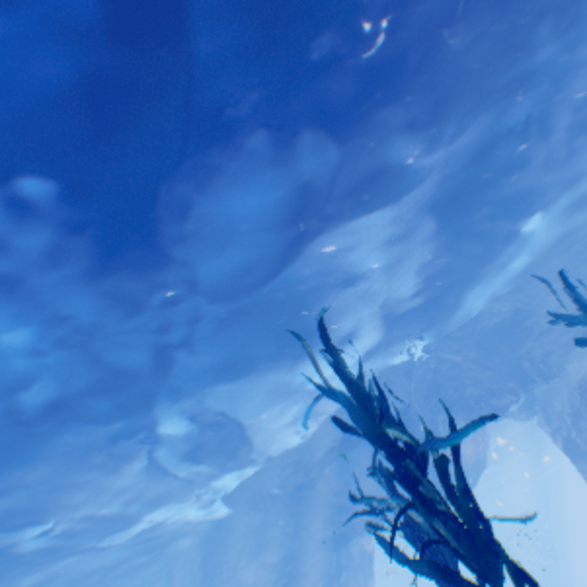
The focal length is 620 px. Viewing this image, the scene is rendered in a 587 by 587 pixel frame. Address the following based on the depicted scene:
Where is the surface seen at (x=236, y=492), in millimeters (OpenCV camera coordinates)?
(-1575, 6217, 19741)

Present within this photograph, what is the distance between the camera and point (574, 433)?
1586 centimetres

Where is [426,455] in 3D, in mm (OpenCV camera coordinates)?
(1031, 1242, 4597)

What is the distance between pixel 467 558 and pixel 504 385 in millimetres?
13506

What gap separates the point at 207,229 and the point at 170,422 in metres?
6.14

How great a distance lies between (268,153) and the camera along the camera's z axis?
9356 millimetres

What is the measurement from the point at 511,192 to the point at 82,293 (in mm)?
8724

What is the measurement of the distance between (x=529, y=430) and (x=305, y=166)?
3356 centimetres

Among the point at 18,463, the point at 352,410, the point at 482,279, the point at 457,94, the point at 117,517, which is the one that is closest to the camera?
the point at 352,410

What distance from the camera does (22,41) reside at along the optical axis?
22.6 feet

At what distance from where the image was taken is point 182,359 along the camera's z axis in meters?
12.8

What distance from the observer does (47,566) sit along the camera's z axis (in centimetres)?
1816

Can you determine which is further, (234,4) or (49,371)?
(49,371)

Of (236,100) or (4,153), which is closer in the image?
(4,153)

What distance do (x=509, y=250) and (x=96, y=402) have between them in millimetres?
10160

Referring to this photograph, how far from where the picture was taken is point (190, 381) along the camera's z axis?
1359 cm

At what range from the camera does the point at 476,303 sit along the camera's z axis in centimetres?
1723

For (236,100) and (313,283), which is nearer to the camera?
(236,100)

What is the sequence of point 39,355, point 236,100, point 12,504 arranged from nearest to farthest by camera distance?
point 236,100 → point 39,355 → point 12,504

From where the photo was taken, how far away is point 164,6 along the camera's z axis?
23.4ft

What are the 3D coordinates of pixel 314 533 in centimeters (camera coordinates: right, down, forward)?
(83, 784, 2014)

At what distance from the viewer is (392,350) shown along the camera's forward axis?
56.3 ft

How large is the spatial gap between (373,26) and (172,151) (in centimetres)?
309
